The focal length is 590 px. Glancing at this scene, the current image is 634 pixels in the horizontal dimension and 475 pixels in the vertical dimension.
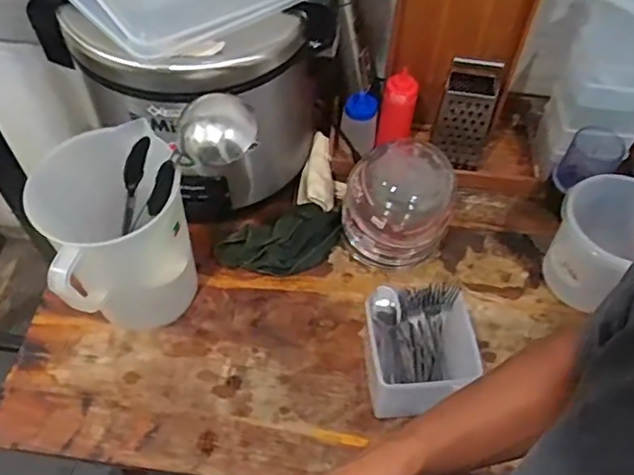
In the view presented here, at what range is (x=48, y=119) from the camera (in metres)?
1.40

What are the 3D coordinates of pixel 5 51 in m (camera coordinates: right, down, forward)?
(-0.666, -0.398, 1.270)

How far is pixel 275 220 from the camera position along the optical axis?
42.50 inches

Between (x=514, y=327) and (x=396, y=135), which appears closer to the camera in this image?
(x=514, y=327)

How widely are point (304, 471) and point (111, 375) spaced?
0.32 metres

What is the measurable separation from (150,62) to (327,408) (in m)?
0.54

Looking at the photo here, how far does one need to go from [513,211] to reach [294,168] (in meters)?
0.40

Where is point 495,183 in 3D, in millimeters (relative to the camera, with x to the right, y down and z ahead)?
(327, -99, 1086)

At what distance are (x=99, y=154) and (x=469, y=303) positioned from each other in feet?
2.03

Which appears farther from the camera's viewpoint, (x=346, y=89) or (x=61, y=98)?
(x=61, y=98)

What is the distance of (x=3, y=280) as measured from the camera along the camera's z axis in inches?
70.92

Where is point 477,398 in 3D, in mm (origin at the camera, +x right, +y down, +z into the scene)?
(147, 147, 542)

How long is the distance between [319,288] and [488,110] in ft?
1.36

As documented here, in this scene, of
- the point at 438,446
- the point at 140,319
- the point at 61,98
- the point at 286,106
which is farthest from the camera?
the point at 61,98

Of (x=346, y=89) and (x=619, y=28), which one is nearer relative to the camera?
(x=619, y=28)

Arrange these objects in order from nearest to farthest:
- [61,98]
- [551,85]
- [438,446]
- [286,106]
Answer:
[438,446] → [286,106] → [551,85] → [61,98]

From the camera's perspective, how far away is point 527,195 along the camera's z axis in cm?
110.4

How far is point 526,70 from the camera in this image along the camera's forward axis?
1.14 meters

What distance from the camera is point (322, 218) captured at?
1023 millimetres

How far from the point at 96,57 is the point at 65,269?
0.29m

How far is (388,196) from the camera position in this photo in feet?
2.96

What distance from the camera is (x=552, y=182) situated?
1074mm

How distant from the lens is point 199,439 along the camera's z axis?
33.06 inches
